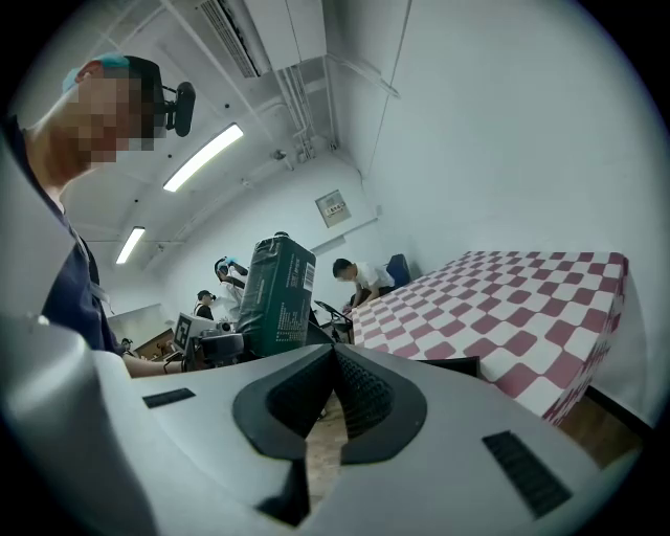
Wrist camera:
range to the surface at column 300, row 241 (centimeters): 285
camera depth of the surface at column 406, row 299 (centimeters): 81
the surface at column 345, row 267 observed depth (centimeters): 193
